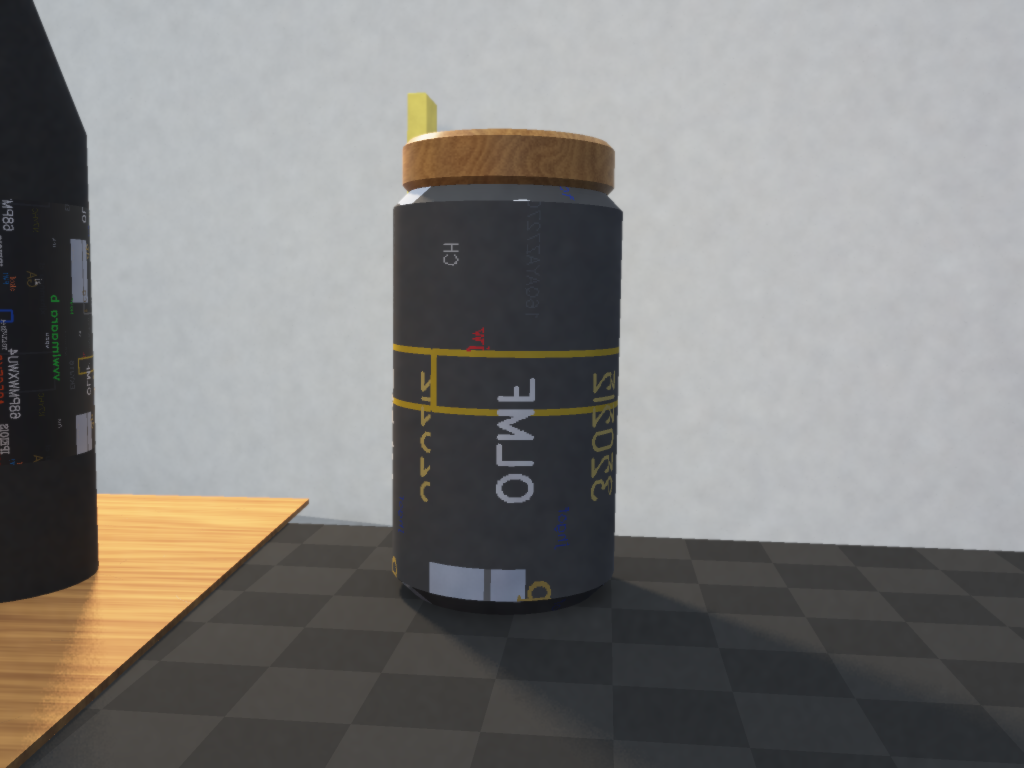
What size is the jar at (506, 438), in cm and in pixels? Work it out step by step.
True size ≈ 13.7 cm
Opposite edges: (506, 614), (508, 129)
Size in the image = √((508 - 506)² + (614 - 129)²) = 485 px
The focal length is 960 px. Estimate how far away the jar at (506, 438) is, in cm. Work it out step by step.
Depth = focal length · true size / size in the image = 960 · 13.7 / 485 = 27.1 cm
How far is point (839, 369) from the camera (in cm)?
317.8
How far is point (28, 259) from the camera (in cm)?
27.4
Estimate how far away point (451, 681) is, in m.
0.232
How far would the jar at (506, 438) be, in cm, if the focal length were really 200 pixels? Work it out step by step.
Depth = focal length · true size / size in the image = 200 · 13.7 / 485 = 5.6 cm
